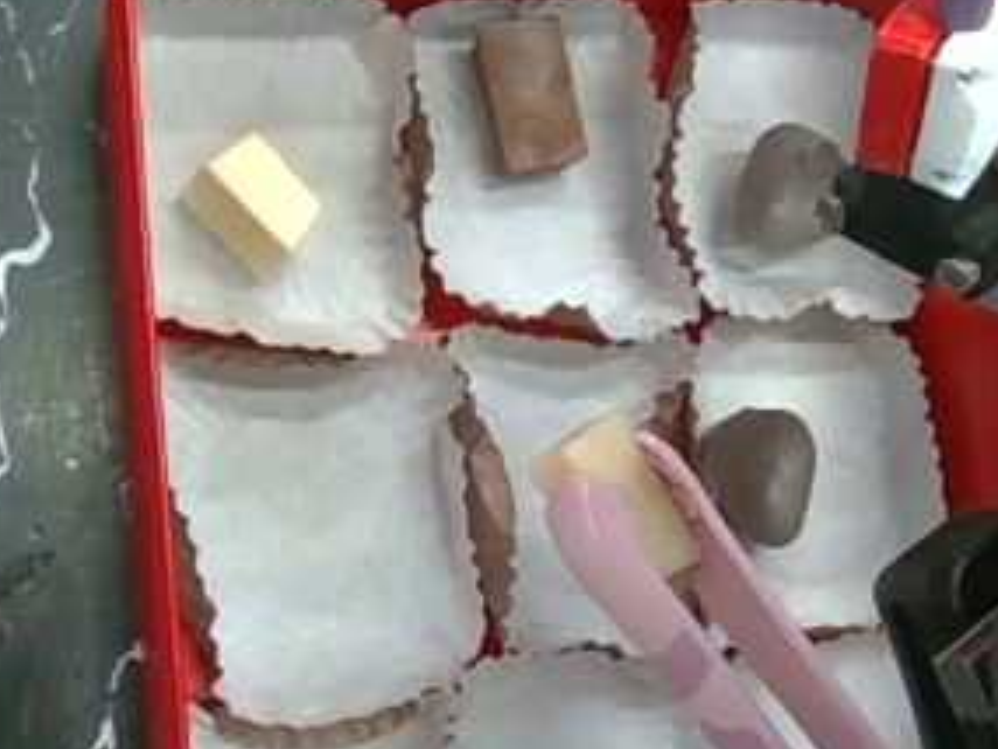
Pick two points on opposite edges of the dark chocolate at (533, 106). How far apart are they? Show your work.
Actual size ~ 3.7 cm
Opposite edges: (513, 17), (547, 168)
Size in pixels = sqrt((547 - 513)**2 + (168 - 17)**2) = 155 px
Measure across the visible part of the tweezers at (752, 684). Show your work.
Actual size ~ 2.9 cm
Opposite edges: (696, 727), (811, 641)
Size in pixels = sqrt((811 - 696)**2 + (727 - 641)**2) = 144 px
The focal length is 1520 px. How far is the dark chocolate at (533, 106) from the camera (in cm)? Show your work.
Distance from the camera = focal length * actual size / size in pixels = 1520 * 3.7 / 155 = 36.3 cm
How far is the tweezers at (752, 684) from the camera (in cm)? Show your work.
Distance from the camera = focal length * actual size / size in pixels = 1520 * 2.9 / 144 = 30.6 cm
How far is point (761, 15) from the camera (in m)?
0.386
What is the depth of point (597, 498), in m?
0.297
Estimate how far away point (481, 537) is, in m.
0.345
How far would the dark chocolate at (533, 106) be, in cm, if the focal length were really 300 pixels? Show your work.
Distance from the camera = focal length * actual size / size in pixels = 300 * 3.7 / 155 = 7.2 cm
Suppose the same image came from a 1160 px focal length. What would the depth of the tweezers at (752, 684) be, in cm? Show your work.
Distance from the camera = focal length * actual size / size in pixels = 1160 * 2.9 / 144 = 23.4 cm
